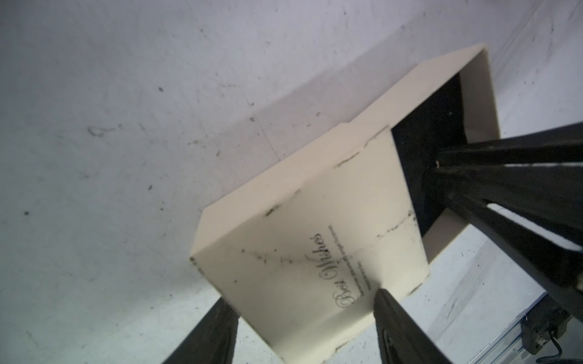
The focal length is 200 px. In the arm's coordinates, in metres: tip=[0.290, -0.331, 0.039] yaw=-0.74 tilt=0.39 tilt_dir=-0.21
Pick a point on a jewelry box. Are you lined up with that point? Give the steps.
Jewelry box: at (316, 220)
Spot straight below the gripper: (297, 297)
Offset right in the image ≈ 0.001 m
Offset up in the image ≈ 0.043 m
Image right, in the arm's axes = (cos(yaw), sin(yaw)) = (cos(-0.74), sin(-0.74)) = (0.738, -0.674)
Image up, in the arm's axes = (-sin(yaw), cos(yaw)) = (0.674, 0.738)
Move = offset right × image right + offset up × image up = 0.001 × (0.738, -0.674) + 0.043 × (0.674, 0.738) = (0.030, 0.031) m
Target = tip + move = (0.290, -0.331) + (0.030, 0.031) = (0.320, -0.300) m
Distance to move = √(0.030² + 0.031²) = 0.043 m
Lined up (within 0.02 m)? 0.043 ≥ 0.02, so no
